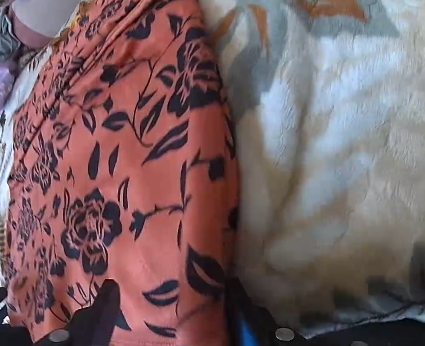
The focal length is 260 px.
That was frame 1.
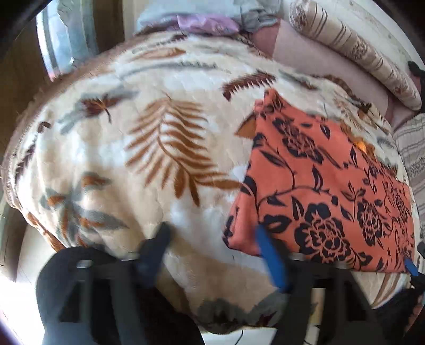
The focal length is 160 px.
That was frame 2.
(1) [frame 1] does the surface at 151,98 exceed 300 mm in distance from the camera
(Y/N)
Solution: N
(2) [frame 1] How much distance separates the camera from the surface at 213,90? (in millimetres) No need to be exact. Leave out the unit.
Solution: 130
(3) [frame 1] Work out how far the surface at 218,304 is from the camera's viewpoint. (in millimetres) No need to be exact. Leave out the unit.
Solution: 99
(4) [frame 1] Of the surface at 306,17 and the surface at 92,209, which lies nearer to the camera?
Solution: surface at 306,17
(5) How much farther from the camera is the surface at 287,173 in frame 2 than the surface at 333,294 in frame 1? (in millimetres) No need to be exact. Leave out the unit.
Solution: 46
